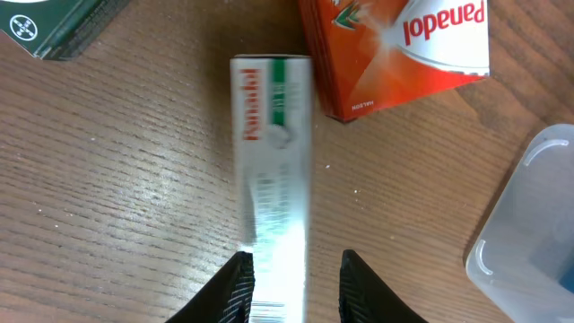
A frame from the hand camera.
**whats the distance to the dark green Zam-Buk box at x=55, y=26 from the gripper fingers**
0.111m

